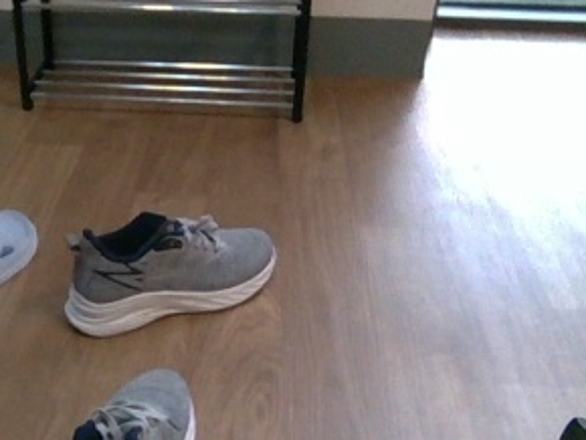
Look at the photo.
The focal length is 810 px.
Please determine how far apart point (308, 297) and point (494, 364) are. [centimeters]
=> 22.6
Please determine how far apart point (59, 95) and point (467, 325) are. [centimeters]
=> 90.6
Please determine how far apart point (41, 75) and point (207, 174) are. [centimeters]
=> 53.5
which is deeper point (59, 95) or point (467, 325)
=> point (59, 95)
Relative to the camera, is point (308, 297) nearer than point (207, 174)? (yes/no)
=> Yes.
Does point (41, 75) fall at a range of less than 200 centimetres from the camera? (yes/no)
=> Yes.
I want to know how far point (494, 364) is from the camera. [centimeters]
=> 93.1
Distance of point (186, 210) from the lens? [centimeters]
=> 117.2
